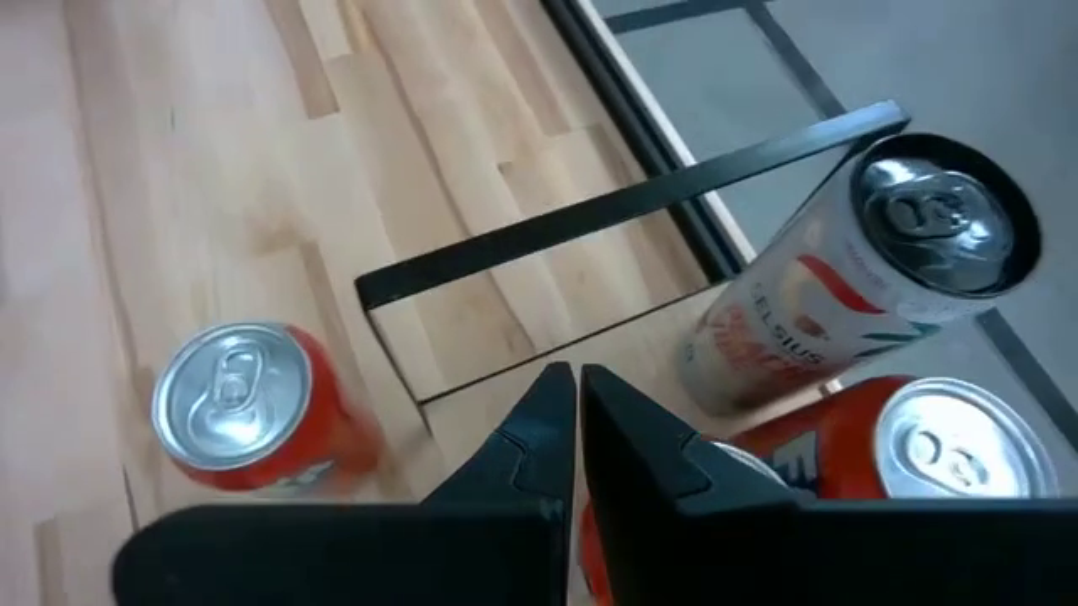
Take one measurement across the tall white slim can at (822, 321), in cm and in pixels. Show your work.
True size ≈ 15.2 cm
Opposite edges: (722, 413), (995, 163)
Apparent size = √((995 - 722)² + (413 - 163)²) = 370 px
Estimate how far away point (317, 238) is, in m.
0.356
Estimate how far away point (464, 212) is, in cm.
37.2
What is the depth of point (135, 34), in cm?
41.3
